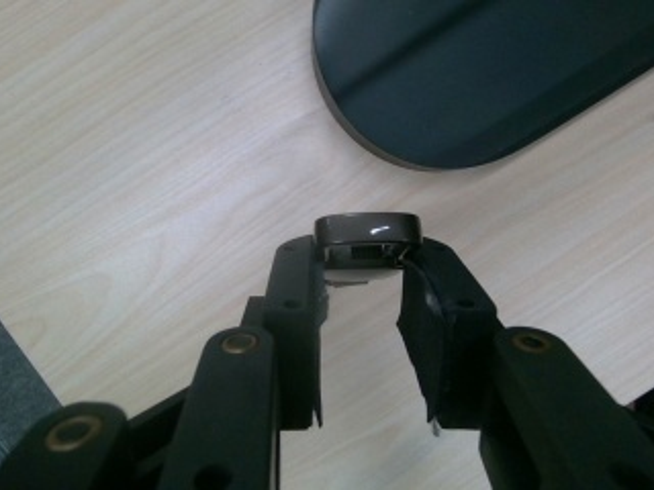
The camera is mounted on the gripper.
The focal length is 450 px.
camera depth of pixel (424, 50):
0.262 m.
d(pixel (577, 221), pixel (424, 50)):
0.141 m.
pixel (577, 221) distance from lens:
0.277 m.
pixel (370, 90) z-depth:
0.262 m.
